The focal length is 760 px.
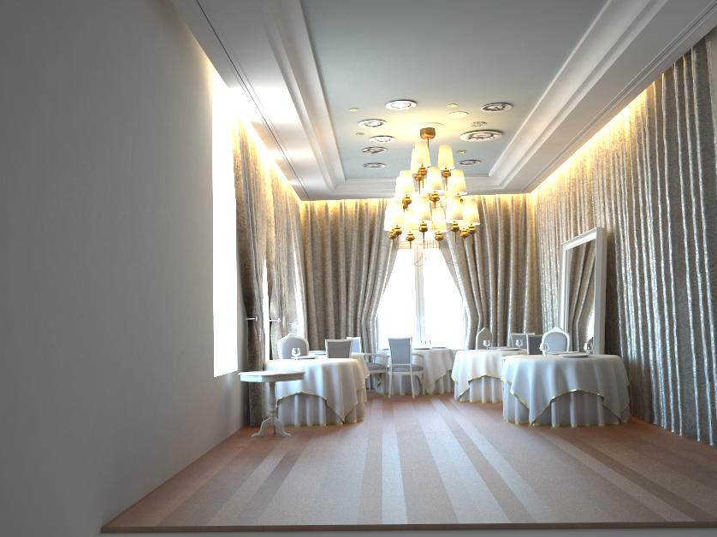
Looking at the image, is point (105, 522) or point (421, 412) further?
point (421, 412)

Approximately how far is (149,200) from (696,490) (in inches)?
191

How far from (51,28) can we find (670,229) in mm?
6945

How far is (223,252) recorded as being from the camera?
1003 centimetres

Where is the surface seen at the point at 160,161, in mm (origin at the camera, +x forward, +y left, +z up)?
(6614, 1746, 947)

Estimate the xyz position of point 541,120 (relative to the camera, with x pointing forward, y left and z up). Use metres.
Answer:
(11.14, -2.67, 2.18)

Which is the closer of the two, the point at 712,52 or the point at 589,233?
the point at 712,52

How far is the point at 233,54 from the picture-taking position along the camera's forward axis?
297 inches

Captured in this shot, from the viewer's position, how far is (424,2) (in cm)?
710

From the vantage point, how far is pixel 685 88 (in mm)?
8232

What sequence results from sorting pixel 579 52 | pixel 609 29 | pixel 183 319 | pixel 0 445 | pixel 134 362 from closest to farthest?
pixel 0 445 < pixel 134 362 < pixel 183 319 < pixel 609 29 < pixel 579 52

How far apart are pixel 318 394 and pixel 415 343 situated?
1308cm

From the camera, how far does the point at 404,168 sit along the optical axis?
14.7 meters

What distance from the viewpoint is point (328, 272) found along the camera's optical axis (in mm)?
16299

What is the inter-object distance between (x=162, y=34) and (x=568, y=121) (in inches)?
238

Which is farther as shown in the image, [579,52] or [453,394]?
[453,394]

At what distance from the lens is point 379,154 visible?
13.4 m

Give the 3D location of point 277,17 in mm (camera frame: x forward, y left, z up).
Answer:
(7049, 761, 2362)

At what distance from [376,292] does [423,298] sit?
117 centimetres

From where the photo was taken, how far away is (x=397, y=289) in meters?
23.2

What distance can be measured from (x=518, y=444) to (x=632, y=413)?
302cm

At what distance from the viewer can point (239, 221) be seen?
10084mm

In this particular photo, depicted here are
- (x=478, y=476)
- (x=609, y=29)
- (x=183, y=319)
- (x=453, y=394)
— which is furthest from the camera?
(x=453, y=394)
